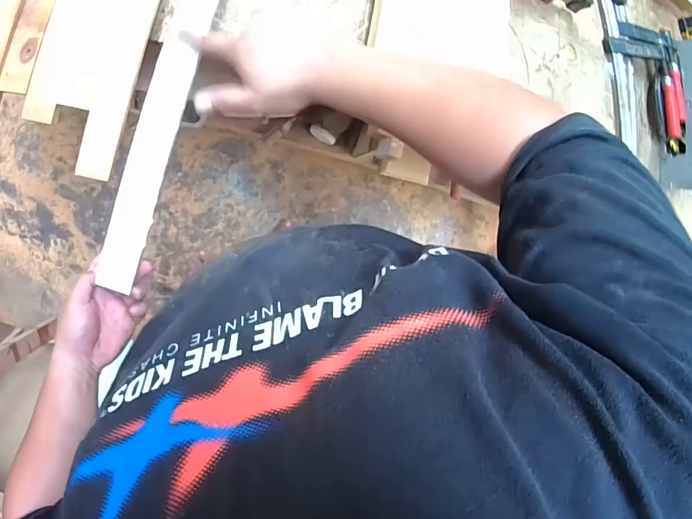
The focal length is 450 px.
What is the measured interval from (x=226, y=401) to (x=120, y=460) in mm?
72

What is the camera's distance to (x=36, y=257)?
120.6 centimetres

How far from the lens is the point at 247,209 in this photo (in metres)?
1.369

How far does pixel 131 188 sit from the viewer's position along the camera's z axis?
17.22 inches

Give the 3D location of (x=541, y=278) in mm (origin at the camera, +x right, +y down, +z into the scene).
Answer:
(120, 11, 254)

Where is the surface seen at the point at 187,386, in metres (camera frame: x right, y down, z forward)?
(-0.094, 0.079, 0.256)

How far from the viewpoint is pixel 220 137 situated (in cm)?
131.7

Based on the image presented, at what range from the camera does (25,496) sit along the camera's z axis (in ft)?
1.017

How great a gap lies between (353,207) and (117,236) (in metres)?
1.042

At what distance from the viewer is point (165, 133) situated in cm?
43.9

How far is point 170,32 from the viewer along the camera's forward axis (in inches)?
16.63

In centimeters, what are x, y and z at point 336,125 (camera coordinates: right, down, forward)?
(-1.4, -33.1, 109.0)

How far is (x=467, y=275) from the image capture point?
25.9cm

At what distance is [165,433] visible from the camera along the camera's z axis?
22.4cm

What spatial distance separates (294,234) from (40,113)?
1.066 ft

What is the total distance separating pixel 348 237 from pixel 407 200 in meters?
1.142
